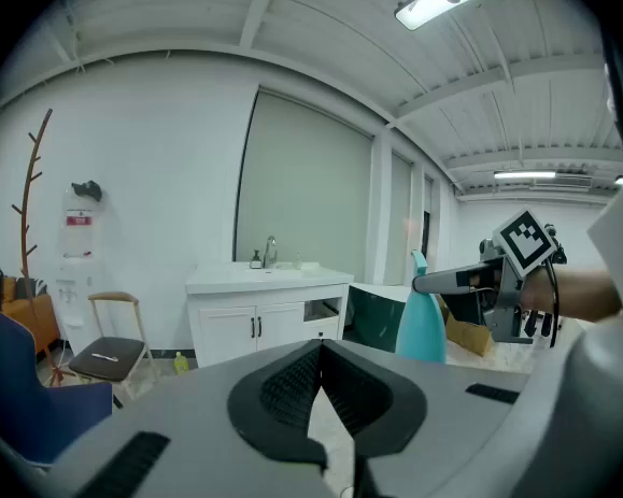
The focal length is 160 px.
Looking at this photo, what's the depth of the bottle at (421, 326)? Give it in meters. Round it.
=> 0.2
How much distance separates the camera from pixel (296, 213)? Give it in meters. Round it.
=> 1.6
